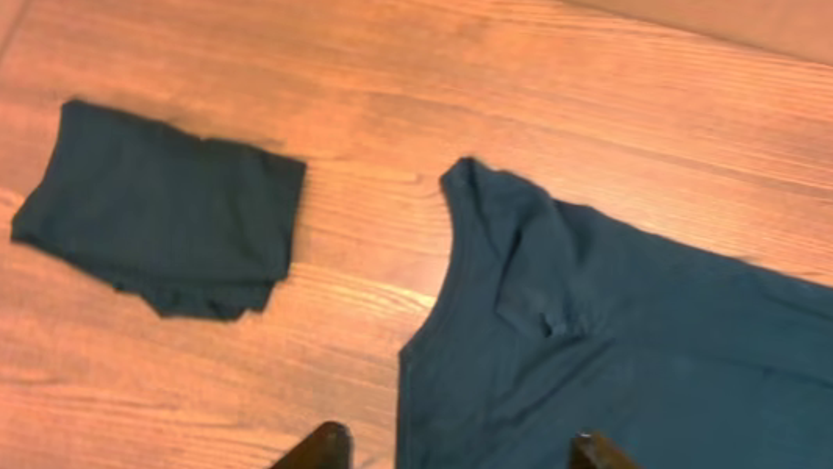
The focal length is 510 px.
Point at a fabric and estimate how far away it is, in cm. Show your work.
Position in the image: (161, 205)
Edges: (39, 186), (289, 251)
Size in pixels = √((289 - 39)² + (251 - 186)²) = 258 px
Physical size ≈ 22.8 cm
Depth = focal length × physical size / size in pixels = 510 × 22.8 / 258 = 45.1 cm
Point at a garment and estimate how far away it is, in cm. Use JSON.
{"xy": [769, 385], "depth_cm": 51.0}
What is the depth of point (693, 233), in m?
0.542
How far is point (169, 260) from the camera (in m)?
0.459
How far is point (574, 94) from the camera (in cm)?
57.1
